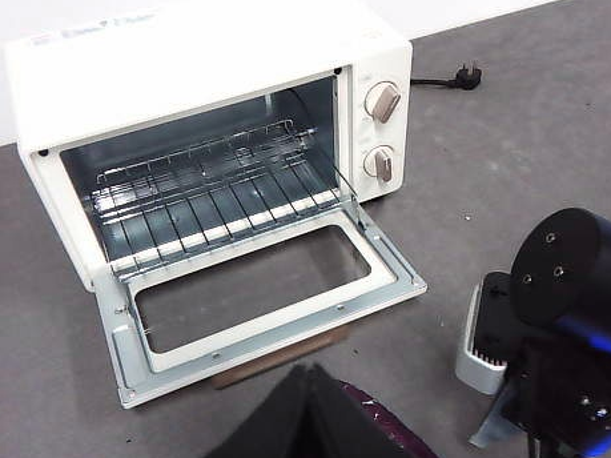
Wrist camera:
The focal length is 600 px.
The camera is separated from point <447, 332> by 58.0 cm.
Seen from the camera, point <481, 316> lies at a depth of 38.5 cm.
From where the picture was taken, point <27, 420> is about 53.8 cm away.
